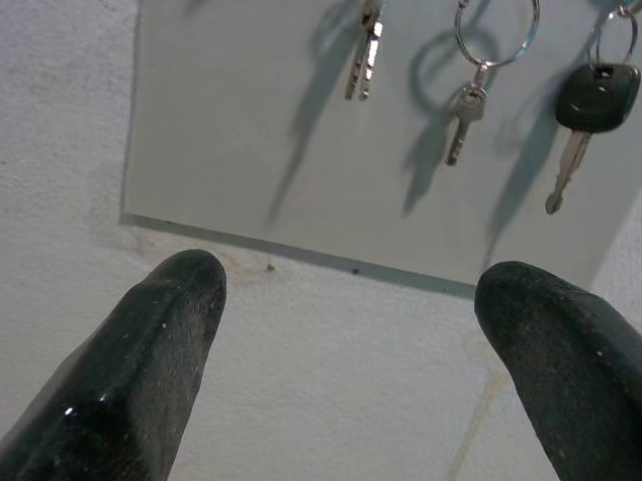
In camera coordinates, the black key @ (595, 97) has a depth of 0.213 m.
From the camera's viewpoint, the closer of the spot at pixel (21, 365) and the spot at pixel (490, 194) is the spot at pixel (490, 194).
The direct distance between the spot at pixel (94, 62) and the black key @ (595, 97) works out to 0.263 m.
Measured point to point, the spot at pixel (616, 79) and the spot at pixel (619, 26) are 0.026 m apart.
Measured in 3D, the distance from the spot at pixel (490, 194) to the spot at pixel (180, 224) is 0.185 m.
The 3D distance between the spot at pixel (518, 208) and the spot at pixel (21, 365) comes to 0.345 m.
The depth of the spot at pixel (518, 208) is 0.243 m.
